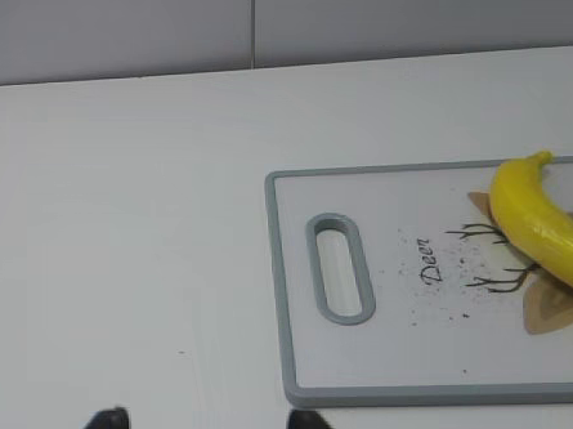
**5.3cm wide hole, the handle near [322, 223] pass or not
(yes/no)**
yes

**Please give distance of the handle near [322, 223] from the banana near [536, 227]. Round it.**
The 3D distance between the handle near [322, 223] and the banana near [536, 227] comes to 15cm.

